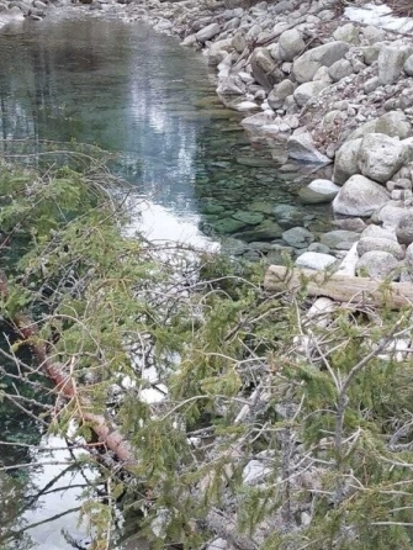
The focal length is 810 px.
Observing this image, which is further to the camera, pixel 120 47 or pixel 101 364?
pixel 120 47

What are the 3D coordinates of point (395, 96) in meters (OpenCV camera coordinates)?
(2.66, -2.52, 11.89)

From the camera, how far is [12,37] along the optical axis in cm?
2213

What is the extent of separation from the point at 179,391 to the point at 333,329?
2.32ft

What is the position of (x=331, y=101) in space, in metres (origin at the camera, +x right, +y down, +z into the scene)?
(1.93, -2.70, 13.00)

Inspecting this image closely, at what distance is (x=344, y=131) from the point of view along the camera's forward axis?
11.8 m

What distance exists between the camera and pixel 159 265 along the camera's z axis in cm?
574

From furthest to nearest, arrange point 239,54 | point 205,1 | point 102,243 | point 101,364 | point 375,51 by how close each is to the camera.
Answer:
point 205,1, point 239,54, point 375,51, point 102,243, point 101,364

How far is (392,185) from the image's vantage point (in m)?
9.81

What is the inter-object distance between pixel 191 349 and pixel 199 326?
130 cm

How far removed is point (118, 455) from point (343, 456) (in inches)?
77.2

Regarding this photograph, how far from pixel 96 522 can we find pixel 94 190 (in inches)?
225

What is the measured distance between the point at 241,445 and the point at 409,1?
44.7 ft

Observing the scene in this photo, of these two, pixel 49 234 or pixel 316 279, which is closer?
pixel 316 279

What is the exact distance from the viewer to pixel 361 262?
22.8 ft

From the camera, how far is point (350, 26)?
1518cm

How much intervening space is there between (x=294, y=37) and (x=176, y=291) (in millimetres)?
11277

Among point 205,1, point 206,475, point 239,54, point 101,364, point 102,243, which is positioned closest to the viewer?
point 206,475

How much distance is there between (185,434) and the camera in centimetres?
349

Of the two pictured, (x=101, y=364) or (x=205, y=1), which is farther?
(x=205, y=1)

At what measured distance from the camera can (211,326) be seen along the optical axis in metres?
4.01

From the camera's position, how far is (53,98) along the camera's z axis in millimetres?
14754

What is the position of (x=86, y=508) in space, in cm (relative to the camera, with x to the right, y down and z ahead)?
(-49, 96, 326)
